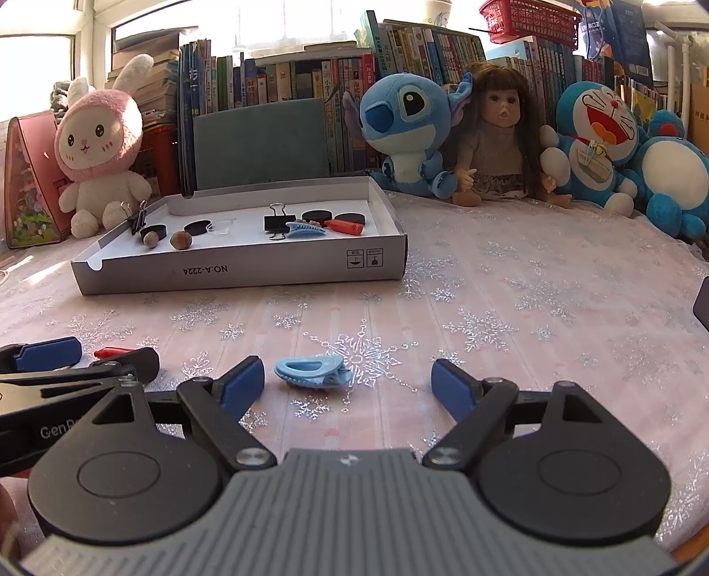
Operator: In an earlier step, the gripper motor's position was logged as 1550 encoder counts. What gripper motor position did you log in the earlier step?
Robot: The logged gripper motor position was 1550 encoder counts.
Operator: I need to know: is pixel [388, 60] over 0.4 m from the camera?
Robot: yes
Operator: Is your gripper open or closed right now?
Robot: It is open.
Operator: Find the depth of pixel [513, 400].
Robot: That's 0.079 m.
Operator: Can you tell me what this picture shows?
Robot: It shows your open gripper around a small light blue clip on a snowflake-patterned tablecloth, with a shallow box of small items, plush toys and books behind it.
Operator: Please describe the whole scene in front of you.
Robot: A table covered with a pale pink snowflake-patterned cloth holds a shallow grey box containing small items such as a black binder clip and round brown objects. A small light blue clip lies on the cloth between the gripper's fingers. Plush toys, a long-haired doll and rows of books line the back, in front of bright windows.
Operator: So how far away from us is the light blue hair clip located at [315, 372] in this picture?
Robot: Roughly 0.152 m from the viewpoint.
